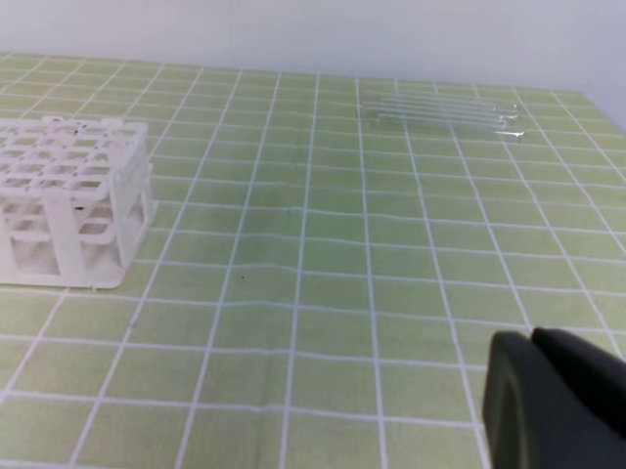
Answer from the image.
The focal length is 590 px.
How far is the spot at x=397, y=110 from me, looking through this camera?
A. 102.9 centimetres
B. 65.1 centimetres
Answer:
B
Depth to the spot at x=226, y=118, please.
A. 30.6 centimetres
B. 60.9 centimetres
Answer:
B
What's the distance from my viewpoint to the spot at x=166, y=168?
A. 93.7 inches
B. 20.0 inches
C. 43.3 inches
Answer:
B
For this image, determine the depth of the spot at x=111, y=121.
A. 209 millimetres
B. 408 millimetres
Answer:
B
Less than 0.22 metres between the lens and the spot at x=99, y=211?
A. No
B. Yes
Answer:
A
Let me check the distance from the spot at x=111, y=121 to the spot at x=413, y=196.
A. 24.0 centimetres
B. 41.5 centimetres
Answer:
A
